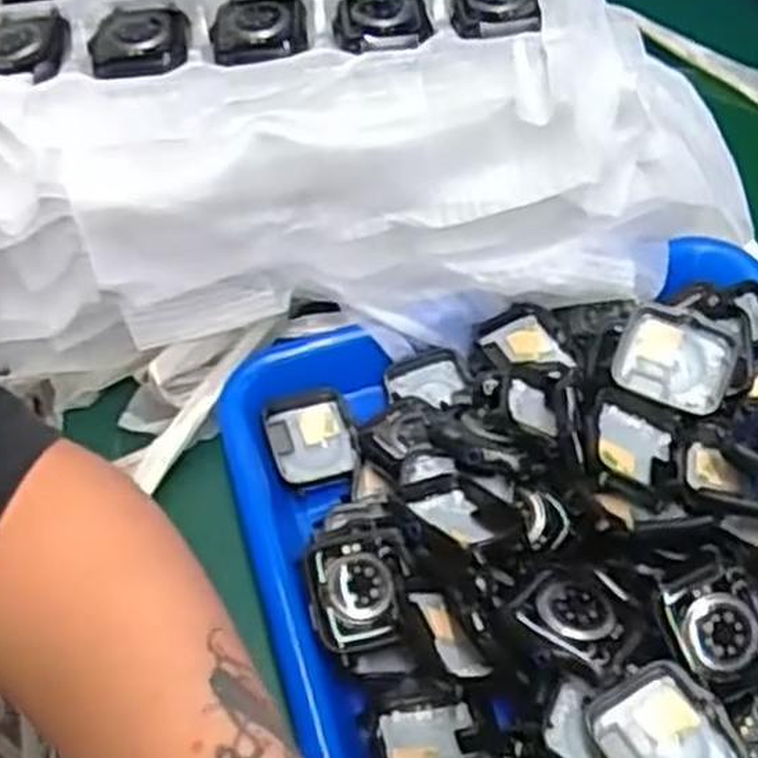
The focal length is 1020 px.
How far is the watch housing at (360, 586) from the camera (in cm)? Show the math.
Opposite edges: (352, 532), (351, 653)
Actual size ≈ 4.3 cm
Apparent size = √((352 − 351)² + (653 − 532)²) = 121 px
Distance = focal length × actual size / apparent size = 1020 × 4.3 / 121 = 36.2 cm
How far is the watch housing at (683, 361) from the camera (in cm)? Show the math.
Opposite edges: (619, 339), (733, 382)
Actual size ≈ 4.8 cm
Apparent size = √((733 − 619)² + (382 − 339)²) = 122 px
Distance = focal length × actual size / apparent size = 1020 × 4.8 / 122 = 40.1 cm
